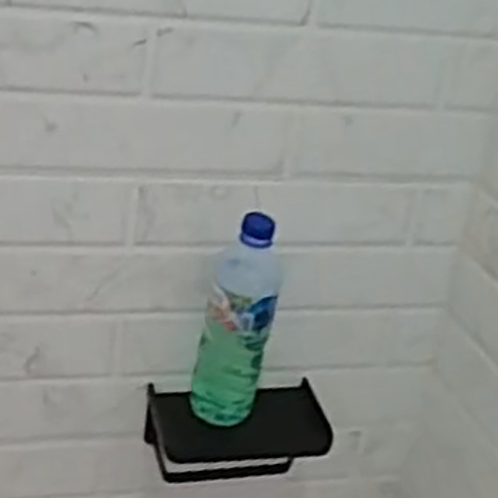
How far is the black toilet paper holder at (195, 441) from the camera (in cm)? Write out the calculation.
Opposite edges: (143, 434), (332, 428)
Physical span ≈ 19.5 cm
Span in the image = √((332 − 143)² + (434 − 428)²) = 189 px
Focal length ≈ 930 px
Distance from the camera = focal length × physical span ÷ span in the image = 930 × 19.5 ÷ 189 = 96.0 cm
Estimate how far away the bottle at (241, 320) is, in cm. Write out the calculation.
Opposite edges: (259, 210), (214, 426)
Physical span ≈ 21.2 cm
Span in the image = √((259 − 214)² + (426 − 210)²) = 221 px
Distance from the camera = focal length × physical span ÷ span in the image = 930 × 21.2 ÷ 221 = 89.2 cm
